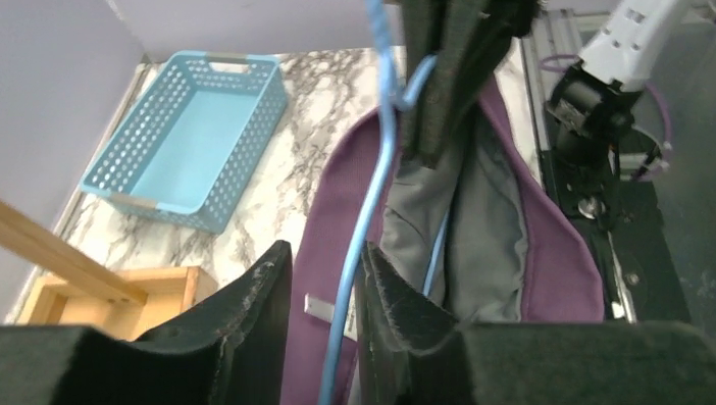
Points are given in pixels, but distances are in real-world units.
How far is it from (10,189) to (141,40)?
0.421m

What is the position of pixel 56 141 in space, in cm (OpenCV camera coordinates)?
(-49.4, -10.0, 70.0)

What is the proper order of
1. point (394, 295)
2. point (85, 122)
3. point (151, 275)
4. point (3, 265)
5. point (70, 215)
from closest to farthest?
point (394, 295)
point (151, 275)
point (3, 265)
point (70, 215)
point (85, 122)

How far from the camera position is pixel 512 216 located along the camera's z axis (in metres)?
0.237

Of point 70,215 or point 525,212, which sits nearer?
point 525,212

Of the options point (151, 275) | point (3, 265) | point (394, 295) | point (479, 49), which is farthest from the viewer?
point (3, 265)

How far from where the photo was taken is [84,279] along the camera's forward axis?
49.8cm

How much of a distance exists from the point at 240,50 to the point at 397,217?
779 millimetres

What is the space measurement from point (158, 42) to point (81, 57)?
18.1cm

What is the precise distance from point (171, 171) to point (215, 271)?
0.684ft

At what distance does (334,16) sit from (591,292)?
2.400ft

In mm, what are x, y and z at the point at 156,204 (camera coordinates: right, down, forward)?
(-264, 2, 568)

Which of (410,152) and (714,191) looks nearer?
(410,152)

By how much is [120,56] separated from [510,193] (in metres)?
0.869

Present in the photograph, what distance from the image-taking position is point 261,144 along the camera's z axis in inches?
27.07

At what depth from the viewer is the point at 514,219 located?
0.237 meters

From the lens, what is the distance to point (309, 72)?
0.788 meters

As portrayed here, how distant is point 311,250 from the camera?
22.5 centimetres

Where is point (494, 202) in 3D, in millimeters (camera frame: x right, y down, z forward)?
(74, 0, 244)

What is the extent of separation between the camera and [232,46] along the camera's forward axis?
0.889 m

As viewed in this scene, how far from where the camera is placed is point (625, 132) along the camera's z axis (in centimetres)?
50.5

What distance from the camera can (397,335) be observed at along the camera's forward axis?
2.82 inches

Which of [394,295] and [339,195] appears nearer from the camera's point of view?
[394,295]
